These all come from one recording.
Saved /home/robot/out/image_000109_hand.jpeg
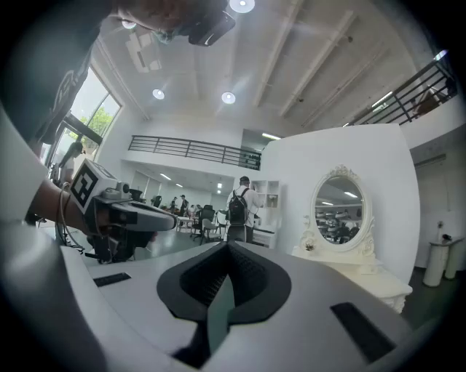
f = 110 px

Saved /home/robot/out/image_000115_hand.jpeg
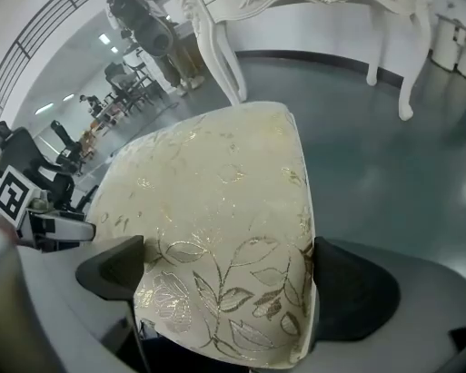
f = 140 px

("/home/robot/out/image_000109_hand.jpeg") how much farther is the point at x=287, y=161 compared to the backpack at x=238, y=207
My estimate is 82 cm.
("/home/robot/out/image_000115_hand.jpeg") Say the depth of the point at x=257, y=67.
Close to 115 cm.
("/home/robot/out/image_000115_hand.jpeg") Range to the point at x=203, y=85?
The depth is 135 cm.
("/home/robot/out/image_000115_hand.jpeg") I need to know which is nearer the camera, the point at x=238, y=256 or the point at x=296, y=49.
Looks like the point at x=238, y=256.
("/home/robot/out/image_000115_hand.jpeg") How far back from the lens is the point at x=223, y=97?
The camera is 103 cm from the point at x=223, y=97.
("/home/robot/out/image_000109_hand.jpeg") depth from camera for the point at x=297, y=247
Depth: 77 cm.
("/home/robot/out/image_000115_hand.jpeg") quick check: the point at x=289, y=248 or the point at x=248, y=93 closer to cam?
It looks like the point at x=289, y=248 is nearer.
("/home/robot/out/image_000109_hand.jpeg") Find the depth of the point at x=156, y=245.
Estimated at 200 cm.
